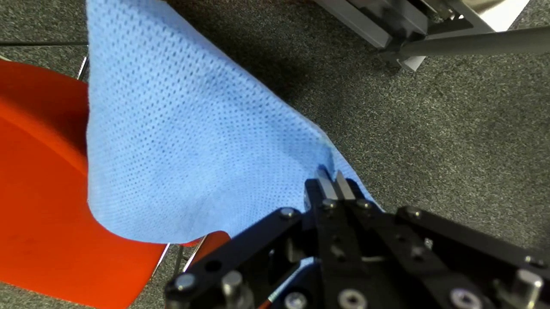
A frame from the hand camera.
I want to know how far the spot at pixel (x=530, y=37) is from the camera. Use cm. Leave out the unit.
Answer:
46.8
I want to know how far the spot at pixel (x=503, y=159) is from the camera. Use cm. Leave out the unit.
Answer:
114.4
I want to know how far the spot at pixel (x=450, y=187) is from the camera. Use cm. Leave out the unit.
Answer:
115.9
